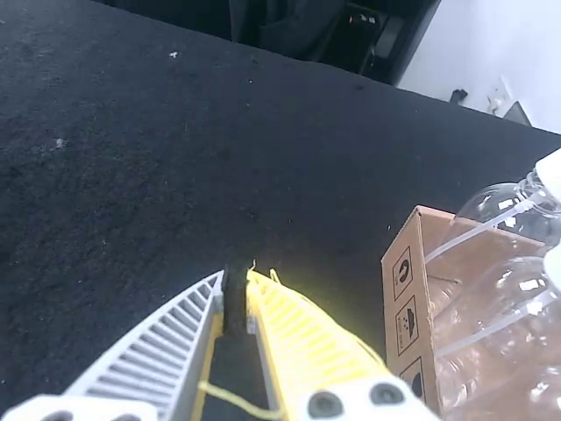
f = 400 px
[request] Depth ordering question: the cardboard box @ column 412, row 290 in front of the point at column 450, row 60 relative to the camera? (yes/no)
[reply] Yes
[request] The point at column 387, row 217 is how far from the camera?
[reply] Around 0.299 metres
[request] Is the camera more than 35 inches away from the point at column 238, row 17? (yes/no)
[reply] No
